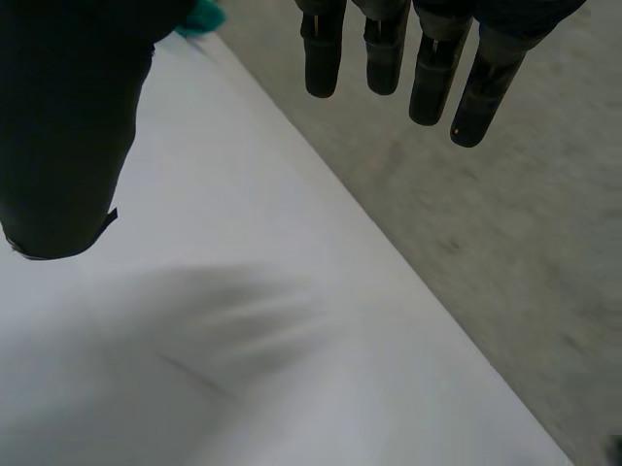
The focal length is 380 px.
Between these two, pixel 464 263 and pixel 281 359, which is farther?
pixel 464 263

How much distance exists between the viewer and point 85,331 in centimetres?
16.8

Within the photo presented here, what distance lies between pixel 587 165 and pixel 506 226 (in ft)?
0.430

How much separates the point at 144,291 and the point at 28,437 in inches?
3.39

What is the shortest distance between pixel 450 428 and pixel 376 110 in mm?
524

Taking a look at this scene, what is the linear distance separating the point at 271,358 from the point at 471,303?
455 mm

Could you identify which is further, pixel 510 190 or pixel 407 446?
pixel 510 190

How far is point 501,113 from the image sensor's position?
581 mm

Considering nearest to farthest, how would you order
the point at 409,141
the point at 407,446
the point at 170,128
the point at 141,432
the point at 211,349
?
the point at 141,432
the point at 211,349
the point at 407,446
the point at 170,128
the point at 409,141

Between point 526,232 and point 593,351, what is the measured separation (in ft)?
0.595

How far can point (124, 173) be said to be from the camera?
267 millimetres

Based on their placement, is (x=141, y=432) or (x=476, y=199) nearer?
(x=141, y=432)

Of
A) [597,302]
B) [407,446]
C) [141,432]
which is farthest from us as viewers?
[597,302]

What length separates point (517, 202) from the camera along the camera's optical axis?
567 mm

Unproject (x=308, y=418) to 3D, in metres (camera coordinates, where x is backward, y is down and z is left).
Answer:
(-0.224, 0.111, -0.001)

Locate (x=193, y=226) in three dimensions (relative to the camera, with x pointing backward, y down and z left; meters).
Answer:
(-0.278, -0.002, 0.083)

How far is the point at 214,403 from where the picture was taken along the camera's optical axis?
0.188 meters

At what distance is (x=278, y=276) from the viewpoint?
12.29 inches

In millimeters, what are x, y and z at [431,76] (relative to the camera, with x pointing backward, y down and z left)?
(-121, -49, -40)

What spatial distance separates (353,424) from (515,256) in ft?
1.421

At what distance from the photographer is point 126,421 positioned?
15.4cm

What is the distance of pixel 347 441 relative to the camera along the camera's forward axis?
23.3cm

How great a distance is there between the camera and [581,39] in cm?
53.1
